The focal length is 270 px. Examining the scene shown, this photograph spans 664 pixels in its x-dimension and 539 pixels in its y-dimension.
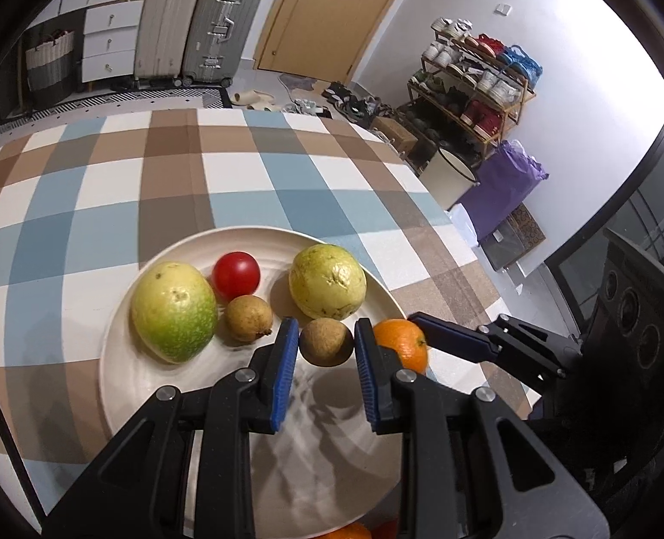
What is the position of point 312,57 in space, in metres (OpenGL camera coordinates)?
(-0.155, 1.753, -1.669)

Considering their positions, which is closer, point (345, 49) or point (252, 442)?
point (252, 442)

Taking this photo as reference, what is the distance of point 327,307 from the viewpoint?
15.2cm

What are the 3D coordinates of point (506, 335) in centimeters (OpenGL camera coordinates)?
(10.9, -4.2, -13.5)

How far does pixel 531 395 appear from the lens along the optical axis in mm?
236

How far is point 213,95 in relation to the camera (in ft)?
3.650

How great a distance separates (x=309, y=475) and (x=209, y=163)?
274 millimetres

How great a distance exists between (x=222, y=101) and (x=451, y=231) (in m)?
1.361

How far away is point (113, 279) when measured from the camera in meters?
0.134

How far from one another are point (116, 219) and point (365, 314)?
0.694 ft

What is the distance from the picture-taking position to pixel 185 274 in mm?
114

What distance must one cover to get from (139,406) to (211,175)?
0.204 meters

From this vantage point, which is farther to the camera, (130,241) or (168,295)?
(130,241)

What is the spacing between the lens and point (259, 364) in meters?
0.090

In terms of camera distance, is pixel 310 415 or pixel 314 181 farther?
pixel 314 181

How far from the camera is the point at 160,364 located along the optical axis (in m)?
0.121

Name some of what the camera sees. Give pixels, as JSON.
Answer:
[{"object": "packed shoe rack", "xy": [472, 91]}]

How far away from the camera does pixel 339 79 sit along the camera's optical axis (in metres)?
1.965
